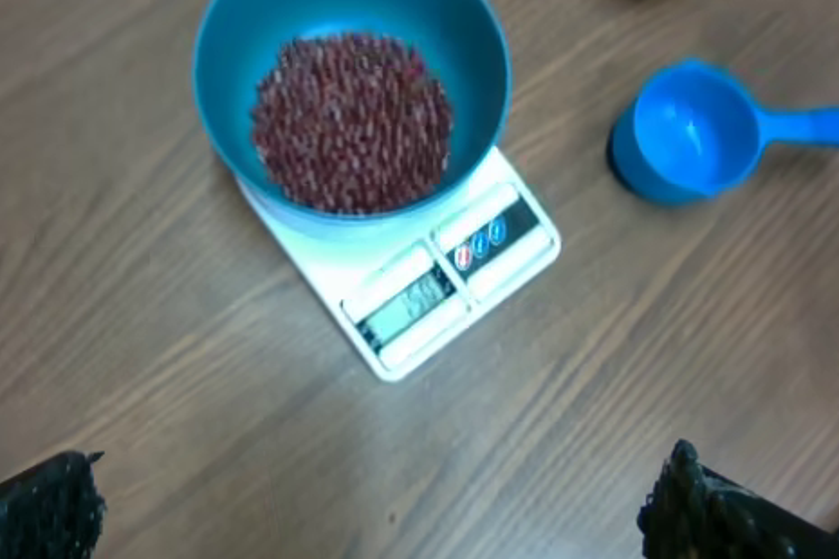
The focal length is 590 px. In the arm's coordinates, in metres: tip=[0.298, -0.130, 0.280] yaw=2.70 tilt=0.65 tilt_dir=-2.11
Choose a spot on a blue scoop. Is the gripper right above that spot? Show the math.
Blue scoop: pixel (693, 134)
Going straight down, the gripper lands at: (349, 415)
Error right in the image ≈ 0.242 m
Error up in the image ≈ 0.197 m
Image right, in the arm's axes = (cos(yaw), sin(yaw)) = (cos(2.70), sin(2.70)) = (-0.904, 0.427)
Image up, in the arm's axes = (-sin(yaw), cos(yaw)) = (-0.427, -0.904)
Move = error right × image right + error up × image up = 0.242 × (-0.904, 0.427) + 0.197 × (-0.427, -0.904) = (-0.303, -0.075) m
Target = tip + move = (0.298, -0.130) + (-0.303, -0.075) = (-0.005, -0.205) m
Length of the move = √((-0.303)² + (-0.075)²) = 0.312 m
Lined up (within 0.02 m)? 0.312 ≥ 0.02, so no
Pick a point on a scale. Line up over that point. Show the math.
Scale: pixel (408, 274)
Going straight down, the gripper lands at: (349, 415)
Error right in the image ≈ 0.035 m
Error up in the image ≈ 0.087 m
Image right, in the arm's axes = (cos(yaw), sin(yaw)) = (cos(2.70), sin(2.70)) = (-0.904, 0.427)
Image up, in the arm's axes = (-sin(yaw), cos(yaw)) = (-0.427, -0.904)
Move = error right × image right + error up × image up = 0.035 × (-0.904, 0.427) + 0.087 × (-0.427, -0.904) = (-0.069, -0.064) m
Target = tip + move = (0.298, -0.130) + (-0.069, -0.064) = (0.229, -0.194) m
Length of the move = √((-0.069)² + (-0.064)²) = 0.094 m
Already lined up (within 0.02 m)? 0.094 ≥ 0.02, so no
